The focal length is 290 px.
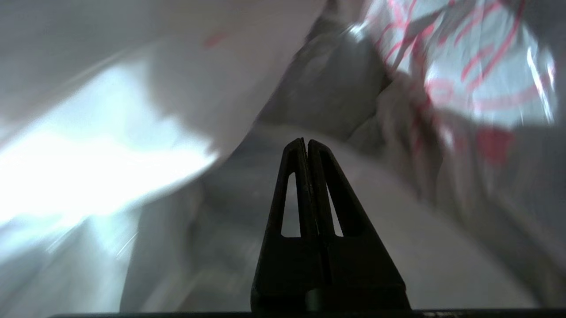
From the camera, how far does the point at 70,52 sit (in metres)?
0.290

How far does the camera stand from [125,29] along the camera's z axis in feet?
0.892

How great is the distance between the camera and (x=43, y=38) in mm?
287
